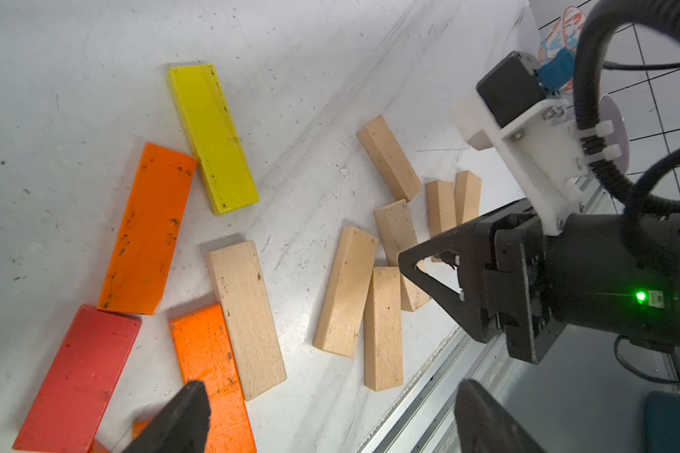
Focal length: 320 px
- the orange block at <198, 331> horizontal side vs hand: left
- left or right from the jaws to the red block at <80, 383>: left
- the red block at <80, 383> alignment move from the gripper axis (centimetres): 12 to the left, 5 down
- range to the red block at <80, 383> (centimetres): 16
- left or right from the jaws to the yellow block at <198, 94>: left
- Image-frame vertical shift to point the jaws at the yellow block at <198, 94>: up
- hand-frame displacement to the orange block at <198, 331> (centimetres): 7 to the left, 5 down, 8 forward
